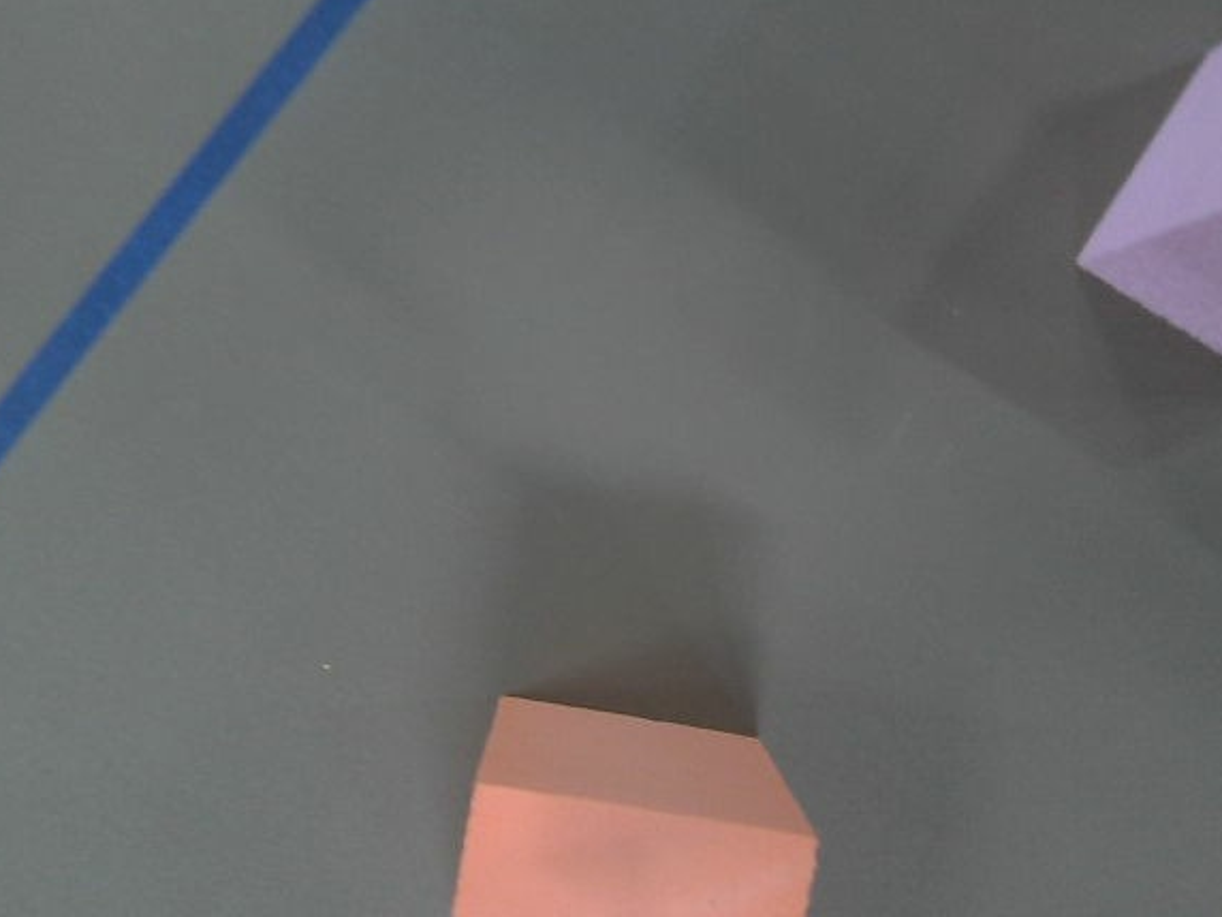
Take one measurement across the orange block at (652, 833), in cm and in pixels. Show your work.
True size ≈ 6.1 cm
Opposite edges: (472, 804), (814, 860)
Size in the image = √((814 - 472)² + (860 - 804)²) = 347 px
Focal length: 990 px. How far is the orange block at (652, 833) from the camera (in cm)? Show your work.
Distance from the camera = focal length · true size / size in the image = 990 · 6.1 / 347 = 17.4 cm
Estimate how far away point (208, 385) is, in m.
0.24
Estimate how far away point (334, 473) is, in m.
0.24
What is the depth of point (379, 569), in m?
0.24
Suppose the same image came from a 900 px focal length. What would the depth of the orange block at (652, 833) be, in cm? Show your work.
Distance from the camera = focal length · true size / size in the image = 900 · 6.1 / 347 = 15.8 cm
